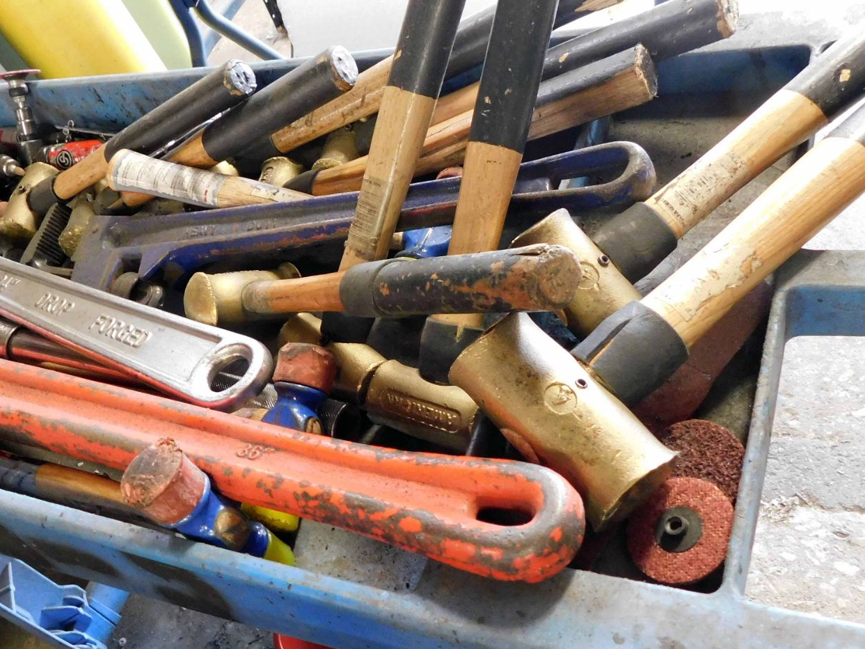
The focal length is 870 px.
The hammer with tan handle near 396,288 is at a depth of 22 inches.
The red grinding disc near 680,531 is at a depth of 22 inches.
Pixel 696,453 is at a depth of 24 inches.
